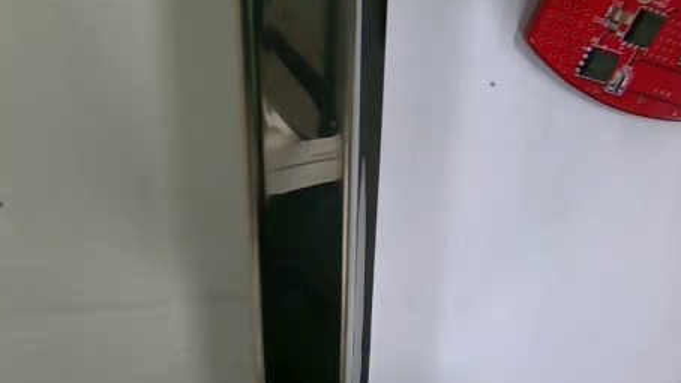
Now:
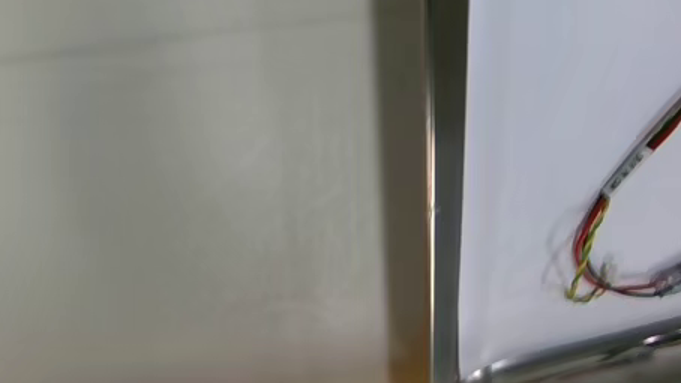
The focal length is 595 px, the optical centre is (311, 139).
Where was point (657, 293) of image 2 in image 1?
out of view
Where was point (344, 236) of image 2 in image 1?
out of view
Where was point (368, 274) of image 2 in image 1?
out of view
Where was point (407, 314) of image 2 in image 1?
out of view
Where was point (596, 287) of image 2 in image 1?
out of view
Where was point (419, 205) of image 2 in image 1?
out of view
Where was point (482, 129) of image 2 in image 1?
out of view
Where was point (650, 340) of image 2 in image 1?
out of view
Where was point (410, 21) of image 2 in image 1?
out of view
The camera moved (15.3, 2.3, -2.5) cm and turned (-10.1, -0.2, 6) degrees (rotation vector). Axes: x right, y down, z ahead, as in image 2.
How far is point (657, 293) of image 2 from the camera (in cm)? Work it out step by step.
In image 1: out of view, so can't triangulate
Depth by eye ≈ 26.8 cm
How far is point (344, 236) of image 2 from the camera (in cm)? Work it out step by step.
In image 1: out of view, so can't triangulate
Depth by eye ≈ 21.9 cm
